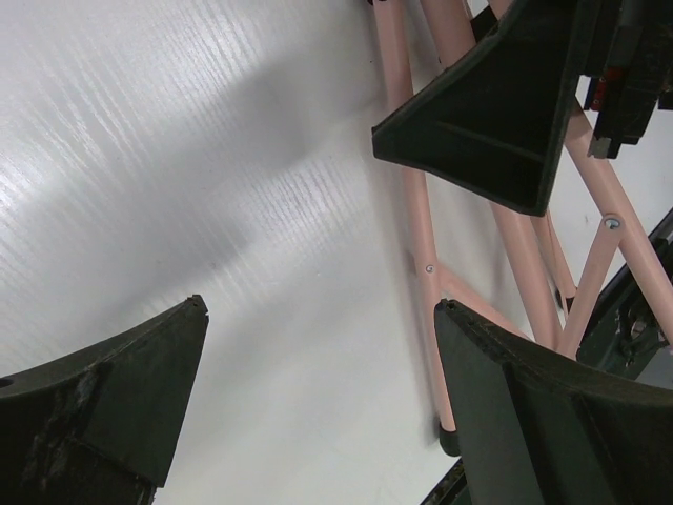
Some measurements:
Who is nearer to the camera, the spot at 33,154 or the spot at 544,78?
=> The spot at 544,78
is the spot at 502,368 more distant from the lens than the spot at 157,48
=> No
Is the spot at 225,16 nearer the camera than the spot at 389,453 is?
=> Yes
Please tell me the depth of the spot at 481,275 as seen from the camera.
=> Around 30.7 cm
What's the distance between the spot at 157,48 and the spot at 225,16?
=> Around 3.5 cm
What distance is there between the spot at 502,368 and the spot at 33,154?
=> Around 18.3 cm
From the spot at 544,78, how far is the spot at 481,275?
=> Around 19.7 cm
